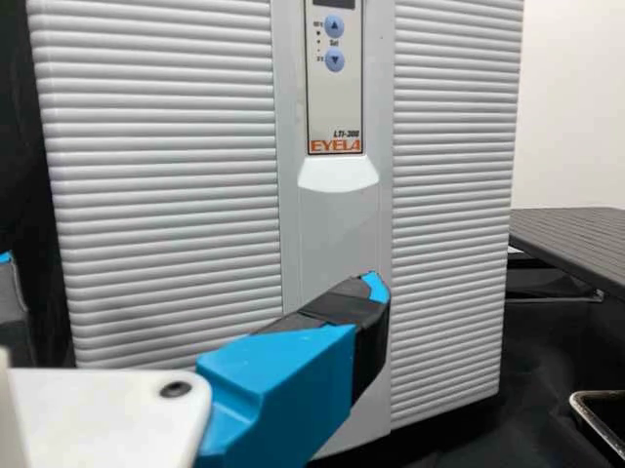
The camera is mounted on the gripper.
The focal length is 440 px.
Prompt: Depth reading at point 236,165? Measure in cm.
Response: about 19.5 cm

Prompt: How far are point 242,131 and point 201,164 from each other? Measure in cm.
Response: about 2.3 cm

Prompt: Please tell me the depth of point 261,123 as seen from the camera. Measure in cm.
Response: about 19.6 cm

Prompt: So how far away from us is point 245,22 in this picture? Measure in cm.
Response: about 18.7 cm

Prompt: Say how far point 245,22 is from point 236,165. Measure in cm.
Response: about 6.0 cm

